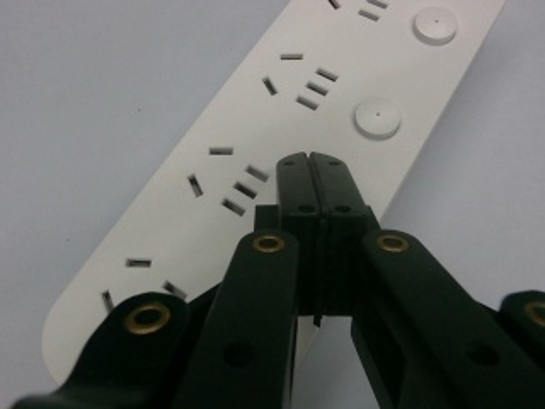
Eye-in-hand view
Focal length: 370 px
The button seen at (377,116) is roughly 1.4 centimetres across.
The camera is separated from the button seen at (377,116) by 11.7 centimetres.
